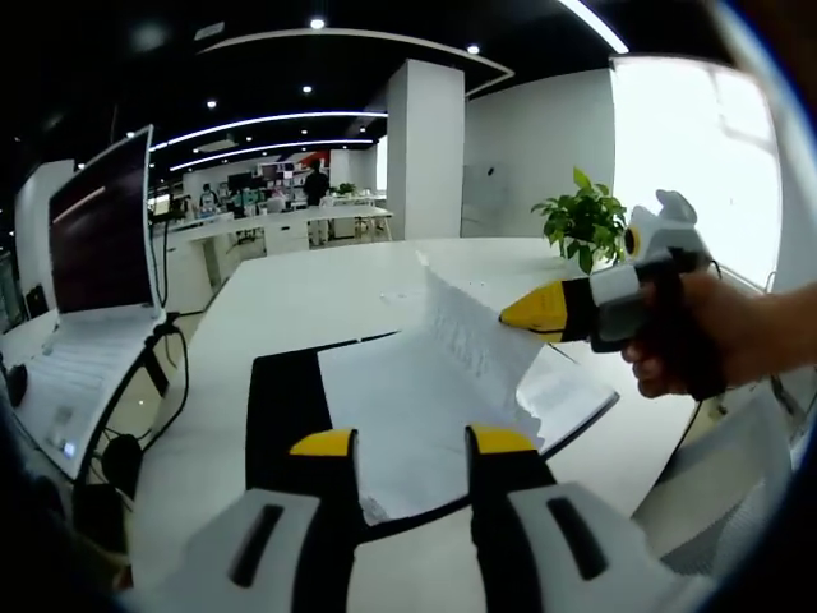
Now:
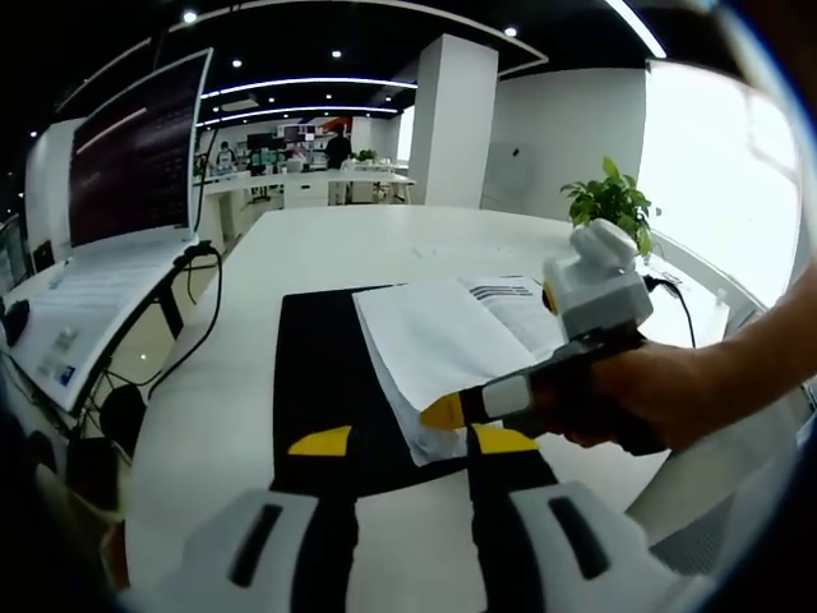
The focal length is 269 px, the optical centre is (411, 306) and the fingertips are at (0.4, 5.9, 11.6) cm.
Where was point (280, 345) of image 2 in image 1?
[251, 409]
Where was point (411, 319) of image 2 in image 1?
[376, 380]
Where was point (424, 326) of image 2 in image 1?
[390, 386]
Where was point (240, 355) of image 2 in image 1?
[217, 420]
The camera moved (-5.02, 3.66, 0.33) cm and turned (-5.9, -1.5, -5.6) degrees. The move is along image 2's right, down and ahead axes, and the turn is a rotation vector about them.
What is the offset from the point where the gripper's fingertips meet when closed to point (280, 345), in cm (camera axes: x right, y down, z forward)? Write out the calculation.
Match in image 1: (251, 409)
Lens distortion: too large to triangulate
Depth: about 30.3 cm
Right of the camera: about -16.2 cm
Down from the camera: about 4.9 cm
From the fingertips = (right, down, depth) - fingertips = (-16.2, 4.9, 30.3) - (0.4, 5.9, 11.6) = (-16.6, -1.0, 18.7) cm
Would closing now pinch that exact spot? no
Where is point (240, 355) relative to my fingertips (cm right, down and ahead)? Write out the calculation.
Match in image 1: (217, 420)
Lens distortion: too large to triangulate
Depth: about 27.7 cm
Right of the camera: about -20.8 cm
Down from the camera: about 6.0 cm
From the fingertips = (right, down, depth) - fingertips = (-20.8, 6.0, 27.7) - (0.4, 5.9, 11.6) = (-21.2, 0.1, 16.1) cm
Would closing now pinch that exact spot? no
